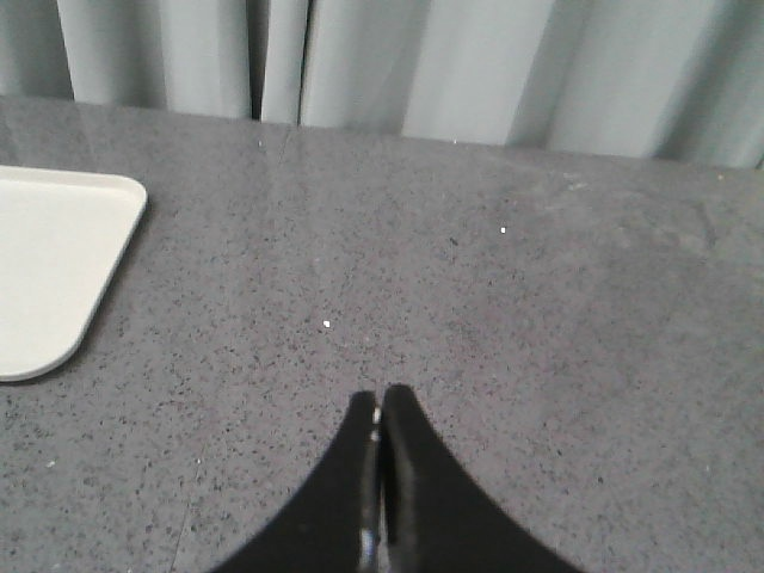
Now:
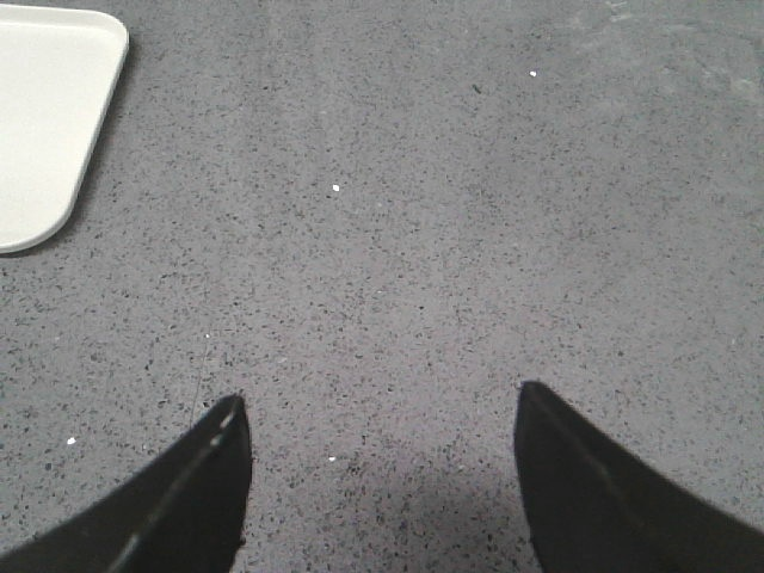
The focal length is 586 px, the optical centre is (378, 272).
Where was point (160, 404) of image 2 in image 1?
[148, 528]
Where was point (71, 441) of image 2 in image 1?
[56, 565]
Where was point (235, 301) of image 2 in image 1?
[227, 427]
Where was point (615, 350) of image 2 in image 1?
[595, 476]
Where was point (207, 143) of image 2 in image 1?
[210, 285]
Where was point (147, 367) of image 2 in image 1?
[138, 491]
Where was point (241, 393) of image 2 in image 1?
[228, 518]
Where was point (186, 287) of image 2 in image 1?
[182, 414]
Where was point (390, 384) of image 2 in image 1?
hidden
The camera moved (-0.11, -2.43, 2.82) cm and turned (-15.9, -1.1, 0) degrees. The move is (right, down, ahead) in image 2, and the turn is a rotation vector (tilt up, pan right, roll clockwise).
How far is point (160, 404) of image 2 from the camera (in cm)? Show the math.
Match in image 1: (148, 528)
Lens distortion: small
Without the rotation = (148, 528) rotated by (15.9, 1.1, 0) degrees = (178, 350)
Disparity in y = 350 - 404 = -54 px
Pixels from centre = 350 - 272 = 78 px
Depth = (focal length * move down - pixels from centre * move ahead) / disparity = (586 * (-2.43) - 78 * 2.82) / (-54) = (-1423.98 - 219.96) / (-54) = -1643.94 / (-54) = 30.4 cm
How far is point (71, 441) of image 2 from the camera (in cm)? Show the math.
Match in image 1: (56, 565)
Lens distortion: small
Without the rotation = (56, 565) rotated by (15.9, 1.1, 0) degrees = (98, 381)
Disparity in y = 381 - 441 = -60 px
Pixels from centre = 381 - 272 = 109 px
Depth = (focal length * move down - pixels from centre * move ahead) / disparity = (586 * (-2.43) - 109 * 2.82) / (-60) = (-1423.98 - 307.38) / (-60) = -1731.36 / (-60) = 28.9 cm
